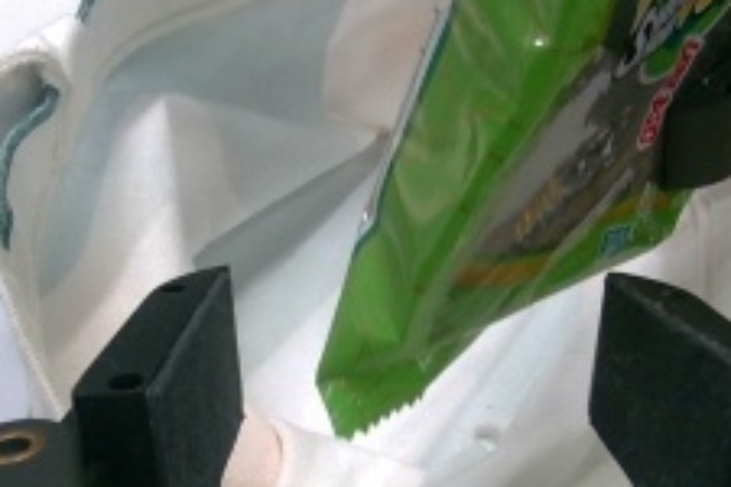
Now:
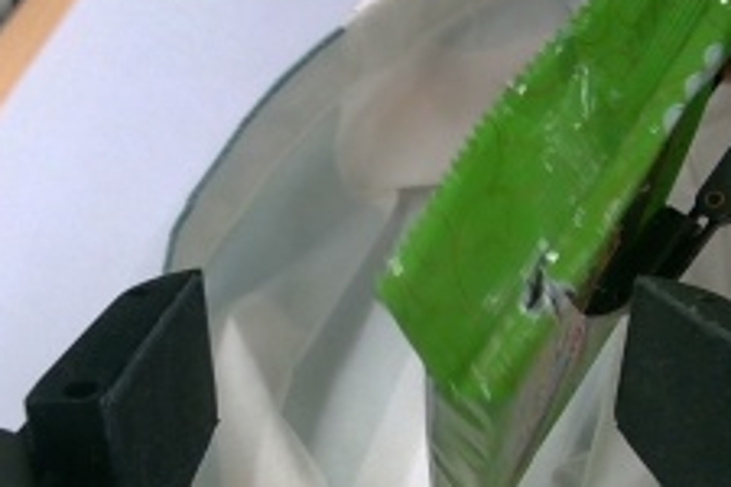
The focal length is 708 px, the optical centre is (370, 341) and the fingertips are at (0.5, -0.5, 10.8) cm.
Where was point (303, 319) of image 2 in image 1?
[242, 186]
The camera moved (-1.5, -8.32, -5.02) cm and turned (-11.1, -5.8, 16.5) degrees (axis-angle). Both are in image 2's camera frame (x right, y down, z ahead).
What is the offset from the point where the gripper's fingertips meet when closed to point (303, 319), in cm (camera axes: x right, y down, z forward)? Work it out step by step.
Match in image 1: (242, 186)
Lens distortion: small
Without the rotation = (242, 186) rotated by (11.1, 5.8, -16.5) degrees = (249, 75)
Shift in y = 75 − 319 = -244 px
Pixels from centre = 75 − 341 = -266 px
Depth = (focal length × move down − pixels from centre × move ahead) / shift = (708 × (-8.32) − (-266) × (-5.02)) / (-244) = (-5890.56 − 1335.32) / (-244) = -7225.88 / (-244) = 29.6 cm
Right of the camera = (x − centre x) × depth / focal length = (303 − 370) × 29.6 / 708 = -2.8 cm
Down from the camera = (y − centre y) × depth / focal length = (319 − 341) × 29.6 / 708 = -0.9 cm
From the fingertips = (right, down, depth) − fingertips = (-2.8, -0.9, 29.6) − (0.5, -0.5, 10.8) = (-3.3, -0.4, 18.8) cm
Would closing now pinch that exact spot? no
